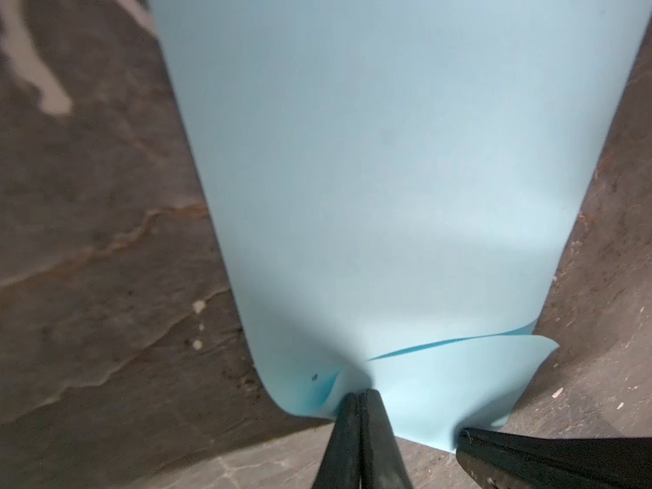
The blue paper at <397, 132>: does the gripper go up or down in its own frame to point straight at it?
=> up
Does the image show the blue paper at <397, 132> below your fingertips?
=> No
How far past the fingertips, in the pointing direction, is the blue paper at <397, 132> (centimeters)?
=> 0.6
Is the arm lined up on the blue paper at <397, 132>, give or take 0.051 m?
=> No
